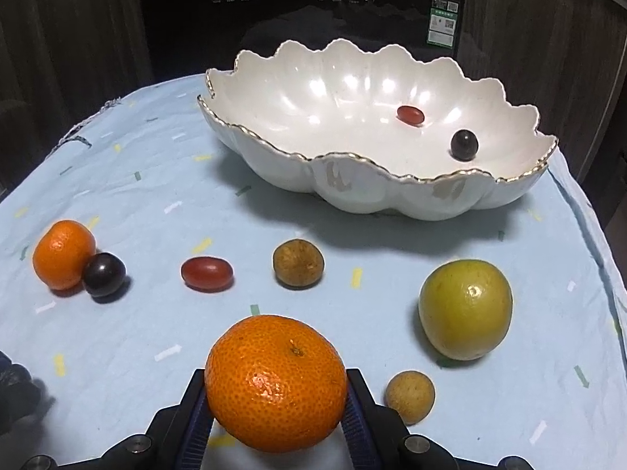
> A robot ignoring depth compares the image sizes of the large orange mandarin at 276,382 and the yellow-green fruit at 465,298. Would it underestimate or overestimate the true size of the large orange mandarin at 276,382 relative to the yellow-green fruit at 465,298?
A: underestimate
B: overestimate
B
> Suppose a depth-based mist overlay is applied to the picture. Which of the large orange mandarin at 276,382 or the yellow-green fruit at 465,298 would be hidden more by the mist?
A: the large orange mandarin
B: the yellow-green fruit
B
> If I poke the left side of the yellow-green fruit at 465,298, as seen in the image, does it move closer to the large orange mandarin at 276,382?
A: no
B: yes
A
